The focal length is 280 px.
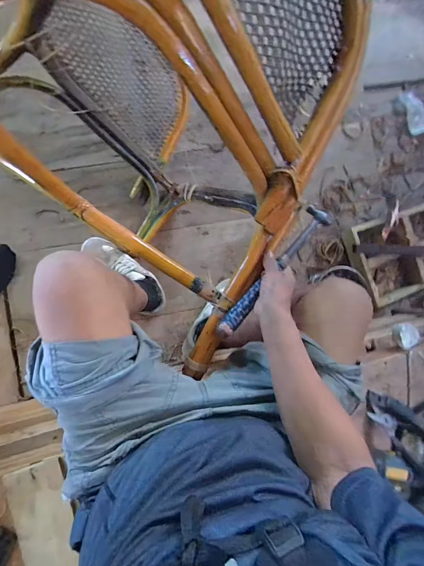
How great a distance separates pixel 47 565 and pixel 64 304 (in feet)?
1.581

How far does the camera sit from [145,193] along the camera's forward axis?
804mm

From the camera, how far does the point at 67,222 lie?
786mm

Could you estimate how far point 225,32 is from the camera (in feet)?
1.037

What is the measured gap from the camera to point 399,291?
919mm

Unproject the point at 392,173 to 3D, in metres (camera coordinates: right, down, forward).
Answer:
(0.604, -0.366, 0.952)

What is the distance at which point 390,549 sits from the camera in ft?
0.737

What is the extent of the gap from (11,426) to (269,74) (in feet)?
2.763

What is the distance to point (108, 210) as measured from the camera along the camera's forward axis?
2.695ft

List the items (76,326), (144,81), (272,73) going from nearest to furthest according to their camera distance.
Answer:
1. (76,326)
2. (272,73)
3. (144,81)

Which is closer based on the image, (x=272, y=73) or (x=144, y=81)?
(x=272, y=73)

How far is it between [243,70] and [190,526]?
0.481 meters

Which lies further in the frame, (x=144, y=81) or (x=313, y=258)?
(x=313, y=258)

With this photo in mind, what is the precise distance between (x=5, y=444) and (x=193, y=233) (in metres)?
0.653

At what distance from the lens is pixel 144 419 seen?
383mm

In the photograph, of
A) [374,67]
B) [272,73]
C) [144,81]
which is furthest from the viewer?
[374,67]

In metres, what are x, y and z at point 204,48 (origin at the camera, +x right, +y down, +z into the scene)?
(-0.008, -0.269, 0.326)

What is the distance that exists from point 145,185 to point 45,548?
31.23 inches

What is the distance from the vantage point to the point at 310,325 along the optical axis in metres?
0.510

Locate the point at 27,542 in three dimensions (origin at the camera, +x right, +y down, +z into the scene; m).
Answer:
(-0.315, 0.443, 0.485)

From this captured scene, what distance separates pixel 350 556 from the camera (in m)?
0.207

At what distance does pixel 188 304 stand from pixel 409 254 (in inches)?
28.82
